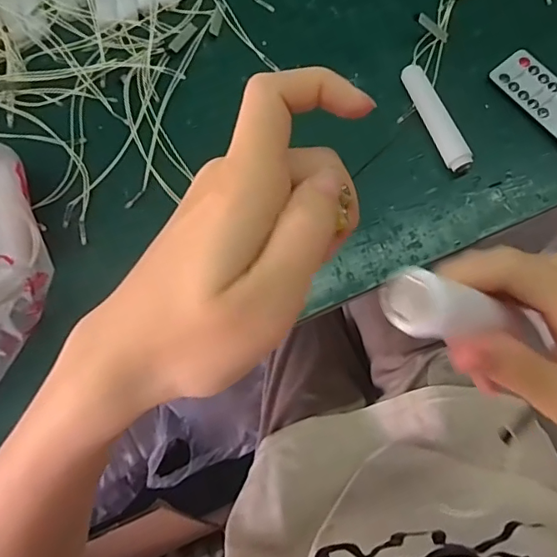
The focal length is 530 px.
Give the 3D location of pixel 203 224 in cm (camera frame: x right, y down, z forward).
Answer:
(-2.3, -1.9, 17.3)

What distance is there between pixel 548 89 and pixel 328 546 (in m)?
0.381

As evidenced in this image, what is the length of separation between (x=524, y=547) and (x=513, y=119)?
11.93 inches

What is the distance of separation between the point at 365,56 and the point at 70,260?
0.274 metres

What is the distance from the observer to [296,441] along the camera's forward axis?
0.612m

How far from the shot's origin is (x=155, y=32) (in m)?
0.417

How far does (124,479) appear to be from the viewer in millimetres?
1057

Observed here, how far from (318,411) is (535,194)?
1.203 feet

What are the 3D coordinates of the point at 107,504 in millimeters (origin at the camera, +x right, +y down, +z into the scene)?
(-293, 381, 1053)

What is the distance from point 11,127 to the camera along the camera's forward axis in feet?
1.427

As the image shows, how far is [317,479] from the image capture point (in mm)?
591

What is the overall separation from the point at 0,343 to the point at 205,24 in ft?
0.936

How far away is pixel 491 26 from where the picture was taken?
38.9 cm

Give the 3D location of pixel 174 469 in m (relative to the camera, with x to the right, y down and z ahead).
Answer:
(-0.178, 0.328, 1.054)

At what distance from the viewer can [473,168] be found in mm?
369

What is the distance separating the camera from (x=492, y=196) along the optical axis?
365 mm

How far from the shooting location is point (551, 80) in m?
0.367
